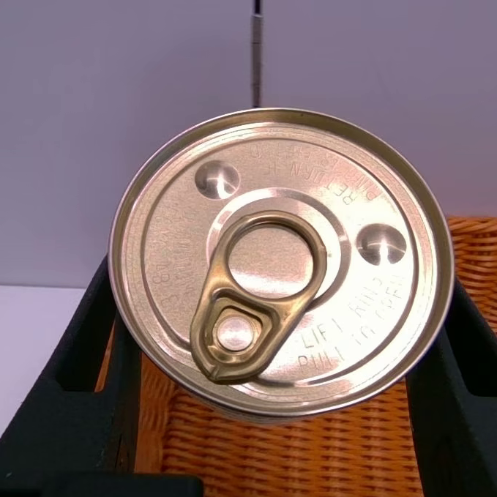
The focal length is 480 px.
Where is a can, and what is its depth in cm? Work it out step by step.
Position in the image: (283, 257)
Opposite edges: (116, 300), (445, 223)
Span in the image = sqrt((445 - 116)^2 + (300 - 223)^2) = 338 px
Actual span: about 6.8 cm
Distance = focal length * actual span / span in the image = 480 * 6.8 / 338 = 9.7 cm
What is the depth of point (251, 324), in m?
0.089
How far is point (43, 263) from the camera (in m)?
0.366
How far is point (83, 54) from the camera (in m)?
0.241
